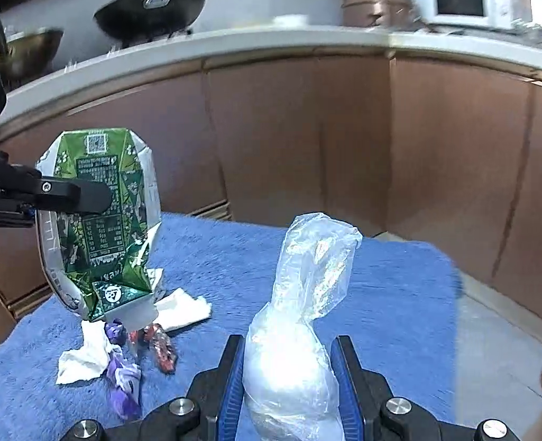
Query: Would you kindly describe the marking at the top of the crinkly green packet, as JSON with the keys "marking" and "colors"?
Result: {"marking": "square code", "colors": ["black", "white"]}
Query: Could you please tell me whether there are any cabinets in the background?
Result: Yes, there are brown cabinets in the background.
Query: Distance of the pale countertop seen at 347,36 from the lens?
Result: In camera coordinates, the pale countertop seen at 347,36 has a depth of 73.6 cm.
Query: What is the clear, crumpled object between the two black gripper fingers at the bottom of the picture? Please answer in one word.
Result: Bag
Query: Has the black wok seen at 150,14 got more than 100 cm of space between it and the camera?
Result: nope
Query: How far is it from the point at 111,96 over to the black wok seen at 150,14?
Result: Taking depth into account, the point at 111,96 and the black wok seen at 150,14 are 30.0 cm apart.
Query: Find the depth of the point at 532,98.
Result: Along the camera's viewing axis, the point at 532,98 is 53.8 cm out.
